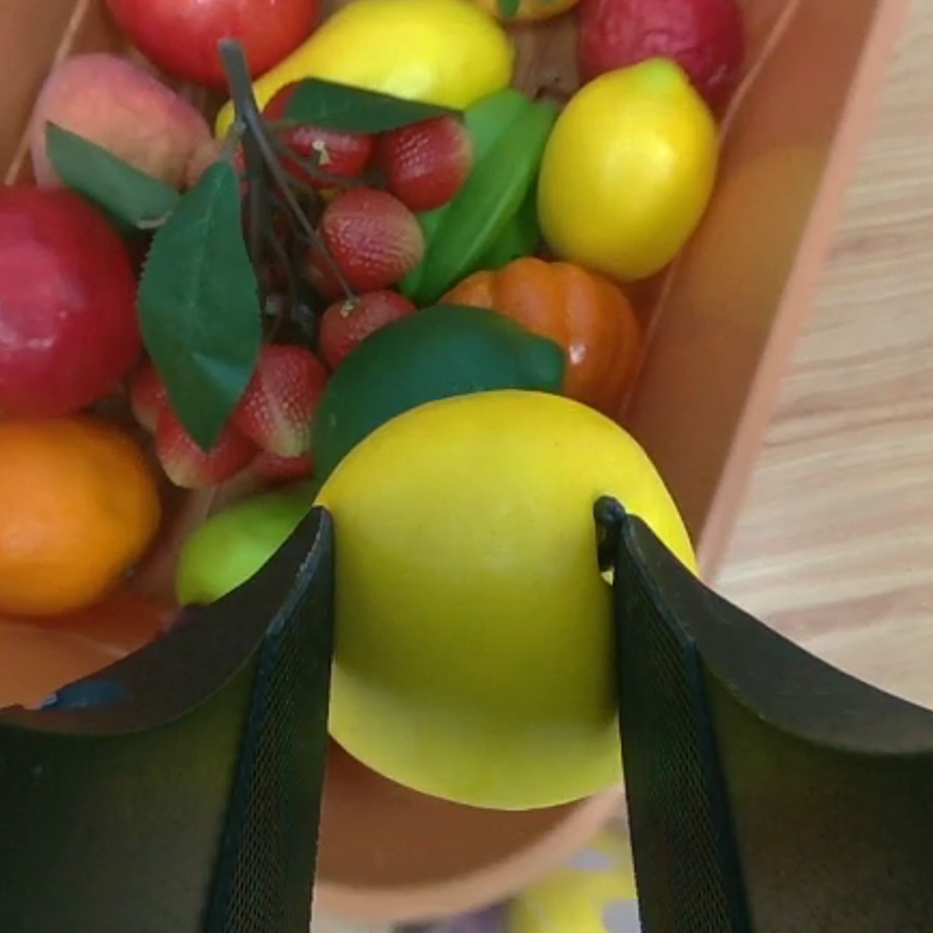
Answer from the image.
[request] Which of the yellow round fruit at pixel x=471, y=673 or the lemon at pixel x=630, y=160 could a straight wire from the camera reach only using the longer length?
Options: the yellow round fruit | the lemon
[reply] the lemon
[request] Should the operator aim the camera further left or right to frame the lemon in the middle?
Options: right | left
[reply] right
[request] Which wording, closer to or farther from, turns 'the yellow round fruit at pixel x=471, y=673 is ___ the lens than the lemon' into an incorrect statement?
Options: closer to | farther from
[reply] farther from
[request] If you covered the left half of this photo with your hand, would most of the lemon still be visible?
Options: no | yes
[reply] yes
